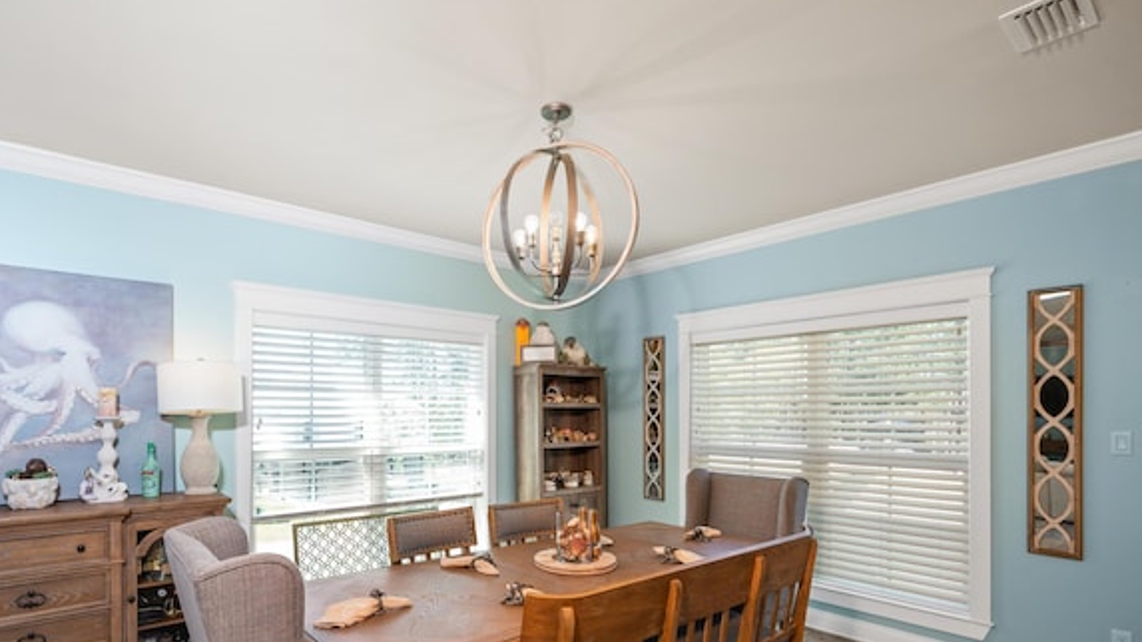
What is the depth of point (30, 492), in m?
2.695
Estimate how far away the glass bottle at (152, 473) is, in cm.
307.0
